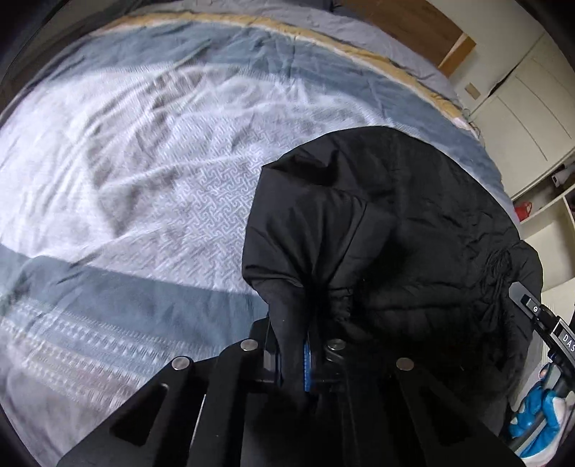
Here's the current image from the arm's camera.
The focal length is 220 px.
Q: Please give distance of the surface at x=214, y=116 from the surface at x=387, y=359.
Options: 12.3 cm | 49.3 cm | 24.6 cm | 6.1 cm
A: 24.6 cm
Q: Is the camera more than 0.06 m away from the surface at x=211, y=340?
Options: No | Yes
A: Yes
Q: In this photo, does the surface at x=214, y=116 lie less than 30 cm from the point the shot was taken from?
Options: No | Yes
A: Yes
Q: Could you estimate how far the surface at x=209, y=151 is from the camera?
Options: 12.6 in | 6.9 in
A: 6.9 in
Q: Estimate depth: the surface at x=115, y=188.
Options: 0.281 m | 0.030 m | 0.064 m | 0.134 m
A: 0.134 m
